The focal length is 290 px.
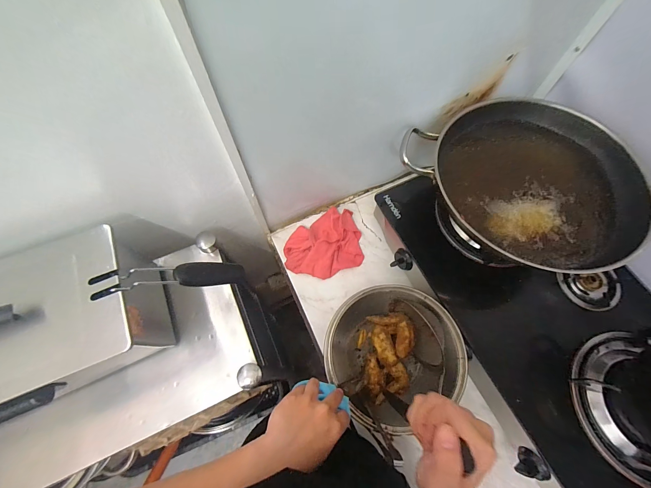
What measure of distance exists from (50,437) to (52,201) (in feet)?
1.205

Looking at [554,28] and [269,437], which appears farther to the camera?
[554,28]

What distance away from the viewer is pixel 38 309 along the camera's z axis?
1.203ft

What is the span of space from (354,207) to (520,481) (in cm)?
60.7

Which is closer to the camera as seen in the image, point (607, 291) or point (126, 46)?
point (126, 46)

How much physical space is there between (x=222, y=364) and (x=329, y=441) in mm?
233

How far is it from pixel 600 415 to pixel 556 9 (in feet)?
2.355

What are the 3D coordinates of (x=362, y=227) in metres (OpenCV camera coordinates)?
(0.090, -0.040, 0.691)

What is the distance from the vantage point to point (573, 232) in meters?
0.474

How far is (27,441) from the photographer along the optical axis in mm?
438

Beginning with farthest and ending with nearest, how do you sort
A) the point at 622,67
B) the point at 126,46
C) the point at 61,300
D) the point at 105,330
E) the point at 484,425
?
the point at 622,67
the point at 105,330
the point at 61,300
the point at 126,46
the point at 484,425

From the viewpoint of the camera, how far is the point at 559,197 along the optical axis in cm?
50.1

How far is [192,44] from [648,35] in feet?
2.288

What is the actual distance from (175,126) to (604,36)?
741mm

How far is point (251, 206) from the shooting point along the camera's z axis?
56.1cm

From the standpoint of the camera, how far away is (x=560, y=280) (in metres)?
0.555

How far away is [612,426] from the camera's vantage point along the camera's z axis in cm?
45.8

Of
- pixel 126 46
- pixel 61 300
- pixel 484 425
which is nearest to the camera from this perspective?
pixel 484 425

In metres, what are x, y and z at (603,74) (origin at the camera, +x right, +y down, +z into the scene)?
(0.522, -0.319, 0.537)

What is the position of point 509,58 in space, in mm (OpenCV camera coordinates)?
(337, -341, 524)

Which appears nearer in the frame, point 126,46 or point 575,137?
point 126,46

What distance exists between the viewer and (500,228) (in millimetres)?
479

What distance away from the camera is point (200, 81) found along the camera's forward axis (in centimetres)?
31.8
